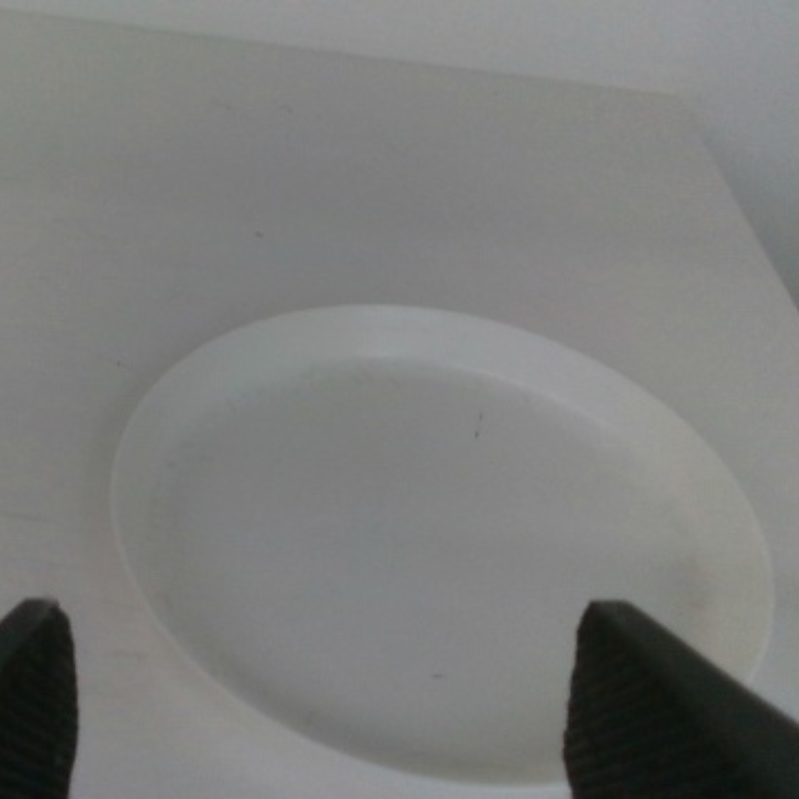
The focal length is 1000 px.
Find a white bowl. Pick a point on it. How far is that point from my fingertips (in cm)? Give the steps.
Where the fingertips would meet: at (333, 664), depth: about 11.9 cm
White bowl: at (444, 547), depth: about 29.9 cm
Ahead = object depth - fingertip depth = 29.9 - 11.9 = 18.0 cm
Right of the fingertips: about 4.3 cm
Down from the fingertips: about 1.3 cm
Straight-line distance = sqrt(ahead^2 + right^2 + down^2) = sqrt(18.0^2 + 4.3^2 + 1.3^2) = 18.6 cm
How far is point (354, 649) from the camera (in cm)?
26.7
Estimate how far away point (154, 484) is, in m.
0.303
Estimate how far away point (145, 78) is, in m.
0.546
